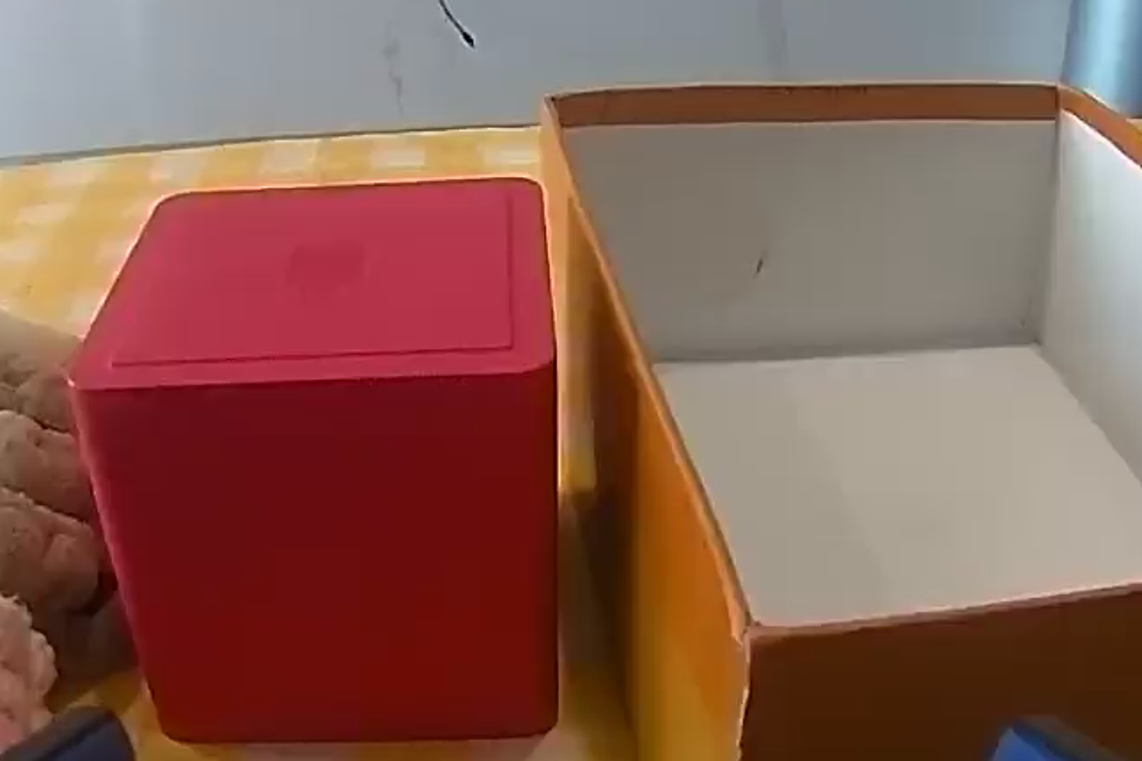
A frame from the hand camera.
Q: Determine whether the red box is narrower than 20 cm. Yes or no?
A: Yes
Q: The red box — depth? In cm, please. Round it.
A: 30
